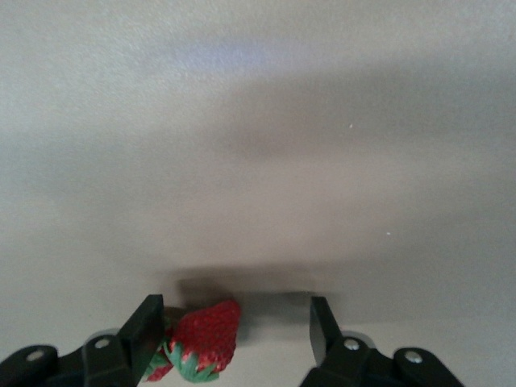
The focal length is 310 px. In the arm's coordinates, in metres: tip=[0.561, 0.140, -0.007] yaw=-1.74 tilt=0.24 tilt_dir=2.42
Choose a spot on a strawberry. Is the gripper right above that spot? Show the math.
Strawberry: at (203, 343)
Going straight down, the gripper lands at: (239, 308)
Gap right in the picture ≈ -0.011 m
Gap up in the picture ≈ 0.002 m
Picture right, in the arm's axes = (cos(yaw), sin(yaw)) = (cos(-1.74), sin(-1.74)) = (-0.168, -0.986)
Picture up, in the arm's axes = (-sin(yaw), cos(yaw)) = (0.986, -0.168)
Move = gap right × picture right + gap up × picture up = -0.011 × (-0.168, -0.986) + 0.002 × (0.986, -0.168) = (0.004, 0.011) m
Target = tip + move = (0.561, 0.140) + (0.004, 0.011) = (0.565, 0.151) m
Length of the move = √(0.004² + 0.011²) = 0.012 m
Lined up (within 0.02 m)? 0.012 < 0.02, so yes
